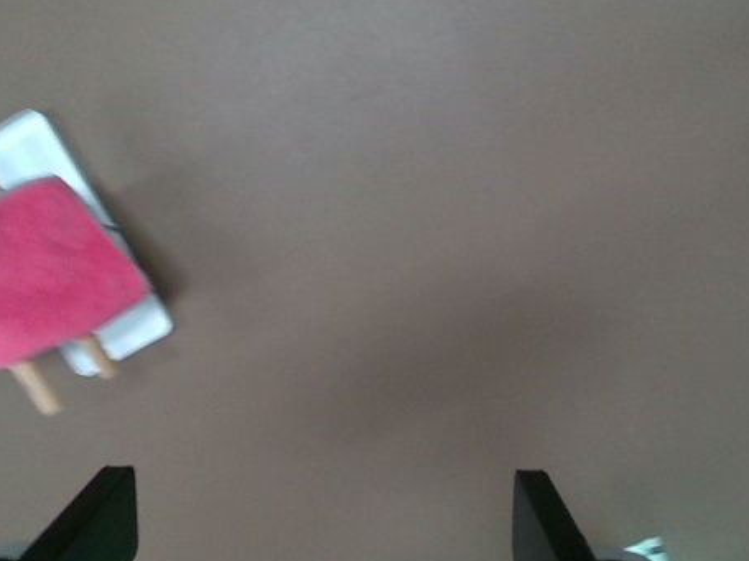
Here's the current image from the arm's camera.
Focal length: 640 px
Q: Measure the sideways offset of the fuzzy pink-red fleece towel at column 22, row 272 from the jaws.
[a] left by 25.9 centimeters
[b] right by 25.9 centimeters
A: [a]
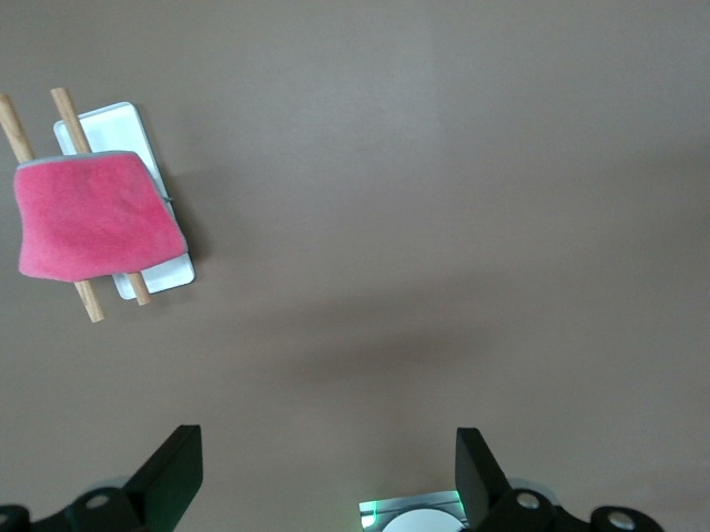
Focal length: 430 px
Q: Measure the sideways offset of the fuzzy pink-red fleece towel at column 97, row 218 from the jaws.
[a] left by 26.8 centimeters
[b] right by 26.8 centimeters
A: [a]
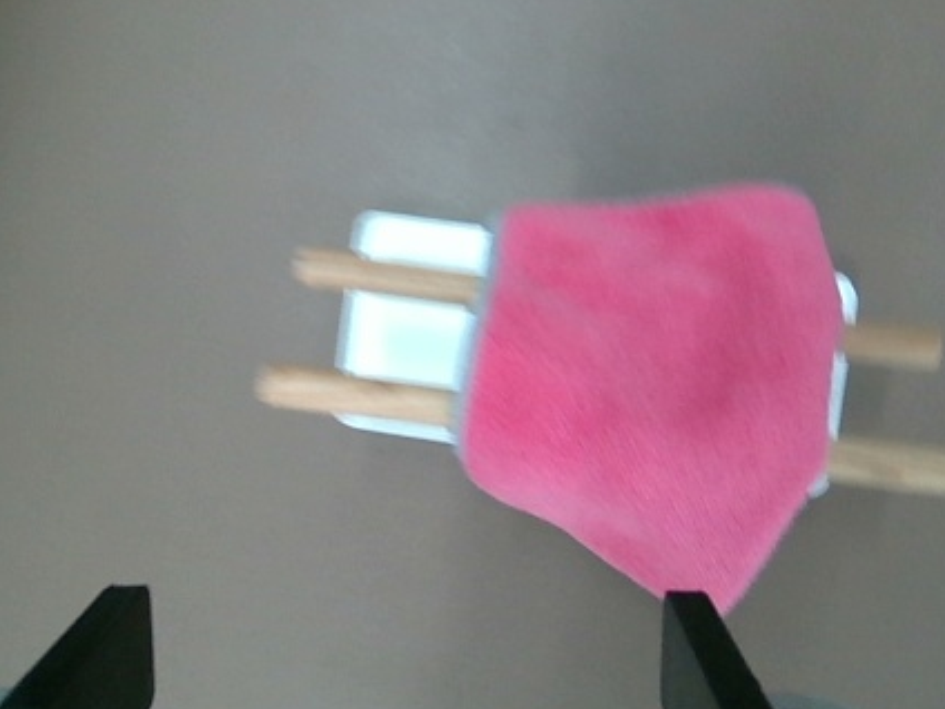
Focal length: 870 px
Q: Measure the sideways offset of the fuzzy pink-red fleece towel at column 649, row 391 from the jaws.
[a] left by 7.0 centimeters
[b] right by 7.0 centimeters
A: [b]
